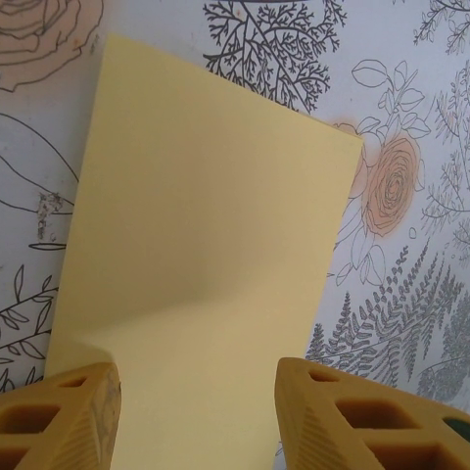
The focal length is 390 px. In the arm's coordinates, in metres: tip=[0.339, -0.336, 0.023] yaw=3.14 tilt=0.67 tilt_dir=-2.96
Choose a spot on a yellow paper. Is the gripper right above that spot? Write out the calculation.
Yellow paper: pixel (213, 191)
Spot straight below the gripper: (169, 355)
Gap right in the image ~ 0.014 m
Gap up in the image ~ 0.043 m
Image right, in the arm's axes = (cos(yaw), sin(yaw)) = (cos(3.14), sin(3.14)) = (-1.000, 0.002)
Image up, in the arm's axes = (-sin(yaw), cos(yaw)) = (-0.002, -1.000)
Move = gap right * image right + gap up * image up = 0.014 * (-1.000, 0.002) + 0.043 * (-0.002, -1.000) = (-0.014, -0.043) m
Target = tip + move = (0.339, -0.336) + (-0.014, -0.043) = (0.325, -0.379) m
Distance to move = sqrt((-0.014)**2 + (-0.043)**2) = 0.045 m
Lined up (within 0.02 m)? 0.045 >= 0.02, so no
